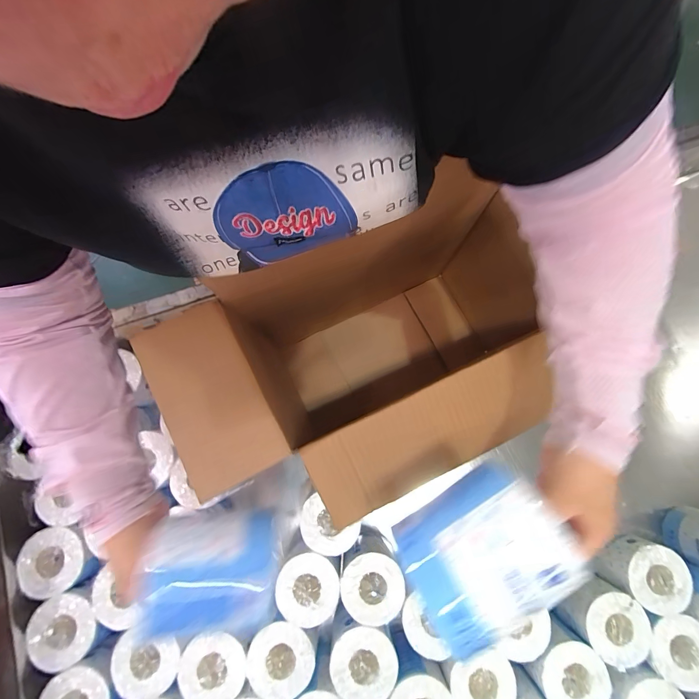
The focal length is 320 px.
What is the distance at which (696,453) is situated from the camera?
656mm

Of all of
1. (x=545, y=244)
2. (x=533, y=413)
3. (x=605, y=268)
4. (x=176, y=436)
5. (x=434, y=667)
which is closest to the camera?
(x=605, y=268)

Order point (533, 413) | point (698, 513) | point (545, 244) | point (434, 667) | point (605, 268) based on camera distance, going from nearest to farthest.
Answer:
1. point (605, 268)
2. point (545, 244)
3. point (533, 413)
4. point (434, 667)
5. point (698, 513)

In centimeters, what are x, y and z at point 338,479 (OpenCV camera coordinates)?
(-1.1, 13.9, 33.3)

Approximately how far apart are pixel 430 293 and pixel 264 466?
1.707ft

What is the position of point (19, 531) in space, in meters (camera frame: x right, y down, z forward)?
(-0.538, 0.298, 0.517)

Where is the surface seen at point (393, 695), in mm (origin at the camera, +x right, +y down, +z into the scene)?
(65, 507, 451)

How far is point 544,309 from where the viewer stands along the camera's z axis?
0.995ft

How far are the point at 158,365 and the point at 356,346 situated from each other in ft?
1.341

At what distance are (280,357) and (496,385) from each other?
1.380 ft

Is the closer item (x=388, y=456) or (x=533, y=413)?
(x=388, y=456)

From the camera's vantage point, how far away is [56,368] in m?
0.296

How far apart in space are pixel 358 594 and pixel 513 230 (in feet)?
1.984

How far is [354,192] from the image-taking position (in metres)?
0.202

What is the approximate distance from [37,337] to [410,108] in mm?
357

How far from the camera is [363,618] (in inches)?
18.45

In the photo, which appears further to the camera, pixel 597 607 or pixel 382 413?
pixel 597 607

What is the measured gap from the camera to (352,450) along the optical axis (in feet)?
1.097

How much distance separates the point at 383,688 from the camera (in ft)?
1.477

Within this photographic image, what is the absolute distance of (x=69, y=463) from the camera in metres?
0.289

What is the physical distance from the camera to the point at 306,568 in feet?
1.607

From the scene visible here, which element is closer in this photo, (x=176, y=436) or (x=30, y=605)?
(x=176, y=436)

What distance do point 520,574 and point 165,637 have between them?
543 millimetres
